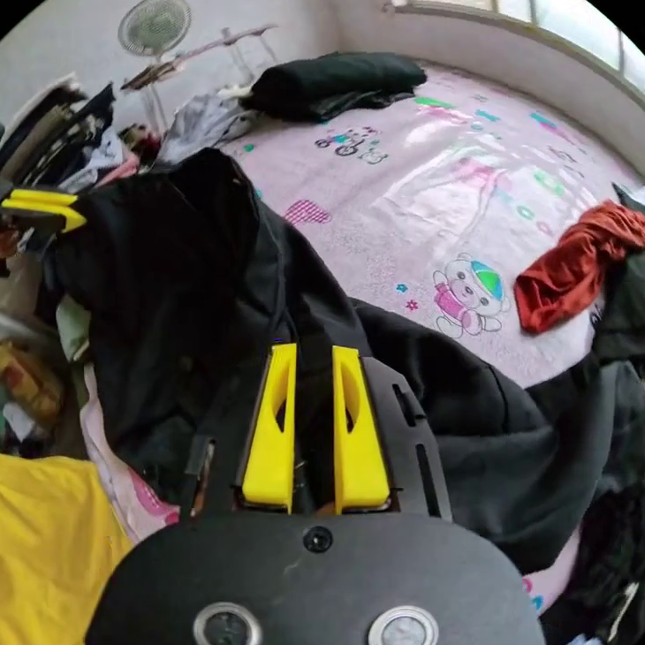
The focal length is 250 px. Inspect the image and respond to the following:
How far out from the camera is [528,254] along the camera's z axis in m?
0.351

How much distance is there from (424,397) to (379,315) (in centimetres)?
10.7

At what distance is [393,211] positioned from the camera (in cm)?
41.9

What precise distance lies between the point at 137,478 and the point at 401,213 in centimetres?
62.9

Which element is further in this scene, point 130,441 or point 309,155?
point 309,155

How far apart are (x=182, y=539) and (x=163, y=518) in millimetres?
384

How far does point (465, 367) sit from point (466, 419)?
5.8cm

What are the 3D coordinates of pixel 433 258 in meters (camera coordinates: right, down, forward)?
(0.174, -0.103, 0.367)

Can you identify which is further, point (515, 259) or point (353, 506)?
point (515, 259)

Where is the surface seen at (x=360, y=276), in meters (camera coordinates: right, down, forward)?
(0.057, -0.070, 0.371)

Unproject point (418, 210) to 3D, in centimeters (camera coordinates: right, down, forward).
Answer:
(17.4, -20.5, 41.3)

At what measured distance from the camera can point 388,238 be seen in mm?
395

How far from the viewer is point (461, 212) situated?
40.2cm

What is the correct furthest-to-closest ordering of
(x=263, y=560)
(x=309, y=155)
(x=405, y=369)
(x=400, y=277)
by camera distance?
(x=309, y=155) → (x=400, y=277) → (x=405, y=369) → (x=263, y=560)

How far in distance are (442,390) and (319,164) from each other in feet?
1.746

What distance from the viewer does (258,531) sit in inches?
1.59

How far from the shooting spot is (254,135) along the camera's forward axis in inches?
26.52

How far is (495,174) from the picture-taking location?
439 millimetres

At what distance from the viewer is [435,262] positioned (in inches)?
14.30

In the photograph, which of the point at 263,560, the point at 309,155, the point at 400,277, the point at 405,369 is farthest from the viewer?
the point at 309,155

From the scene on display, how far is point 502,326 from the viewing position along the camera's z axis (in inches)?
12.19

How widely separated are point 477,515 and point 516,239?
441 millimetres

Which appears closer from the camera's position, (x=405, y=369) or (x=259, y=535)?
(x=259, y=535)
